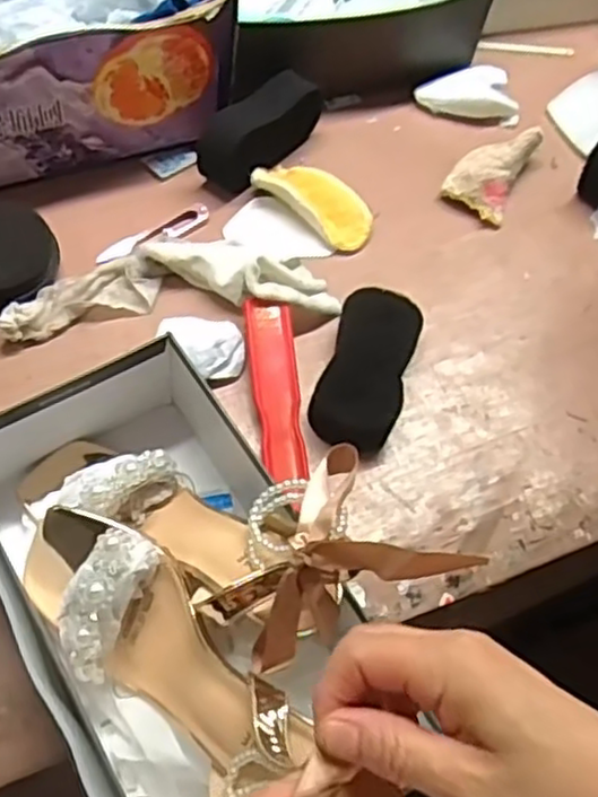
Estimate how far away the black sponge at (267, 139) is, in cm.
68.7
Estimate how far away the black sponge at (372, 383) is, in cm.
59.2
